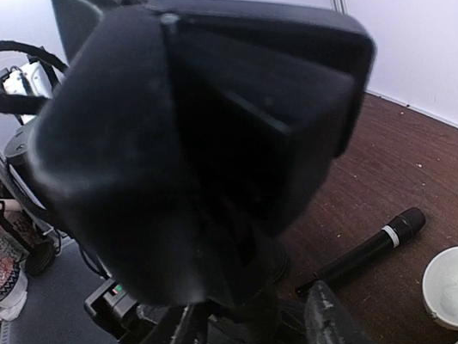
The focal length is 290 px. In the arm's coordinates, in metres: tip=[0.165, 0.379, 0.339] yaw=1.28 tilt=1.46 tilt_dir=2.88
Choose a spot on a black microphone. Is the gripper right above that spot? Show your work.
Black microphone: at (363, 253)
Spot straight below the gripper: (281, 333)
Offset right in the picture: about 0.086 m
Offset up in the picture: about 0.202 m
Picture right, in the arm's axes = (cos(yaw), sin(yaw)) = (cos(1.28), sin(1.28)) = (0.287, 0.958)
Picture up, in the arm's axes = (-sin(yaw), cos(yaw)) = (-0.958, 0.287)
Move = offset right * picture right + offset up * picture up = 0.086 * (0.287, 0.958) + 0.202 * (-0.958, 0.287) = (-0.169, 0.140) m
Goal = tip + move = (0.165, 0.379) + (-0.169, 0.140) = (-0.004, 0.519) m
Distance to move = sqrt((-0.169)^2 + 0.140^2) = 0.219 m
Lined up (within 0.02 m)? 0.219 >= 0.02, so no
